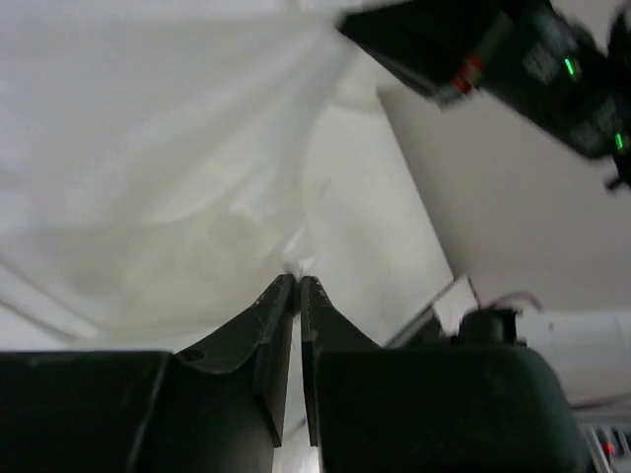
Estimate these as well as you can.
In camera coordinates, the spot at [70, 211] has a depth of 275 mm.
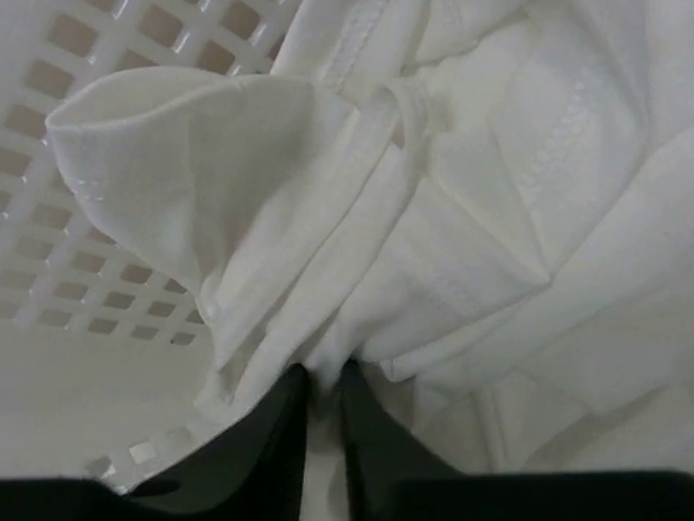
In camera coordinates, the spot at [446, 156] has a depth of 119 mm.
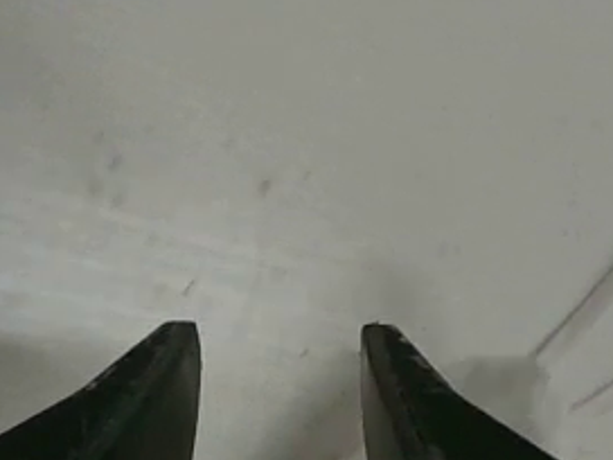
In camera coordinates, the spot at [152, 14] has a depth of 211 mm.
